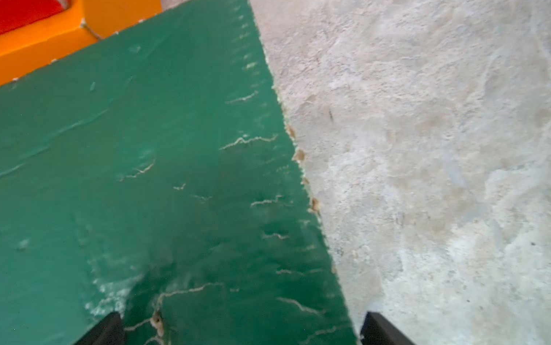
Q1. How far off is the point at (x=217, y=171) from whoever took this picture?
A1. 100 millimeters

Q2. Would you say the point at (x=379, y=216) sits under 100 millimeters away from the camera? True or false?
A2. false

Q3. Checking: how far is the point at (x=328, y=221) from my camera right now?
A3. 202 millimeters

Q4. Estimate the camera's range to the point at (x=224, y=254).
A4. 94 millimeters

Q5. How far is the point at (x=307, y=53) from me, looking through this camera?
A5. 226 millimeters

Q6. Which sits in front relative to the camera, the point at (x=462, y=296) or the point at (x=292, y=33)?
A6. the point at (x=462, y=296)

